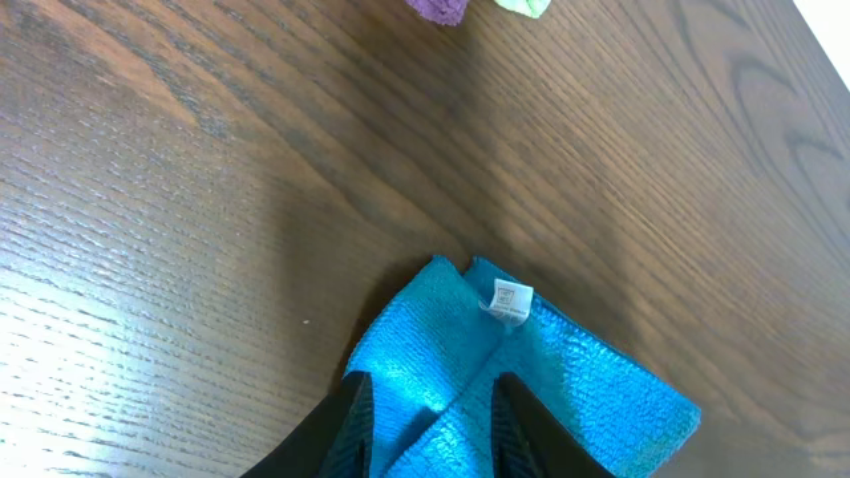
**need width of the white tag
Report lengths in millimetres. A rough figure will do. Tell me briefly.**
The breadth of the white tag is about 17 millimetres.

**Please estimate how far the cloth at column 434, row 351 lies from the white tag at column 509, row 310. Report lengths in millimetres. A rough figure will do. Use a full sentence.**
The vector from the cloth at column 434, row 351 to the white tag at column 509, row 310 has a length of 39 millimetres.

**What distance separates the white tag from the camera, in millimetres? A rough figure will do. Tell me briefly.**
The depth of the white tag is 201 millimetres.

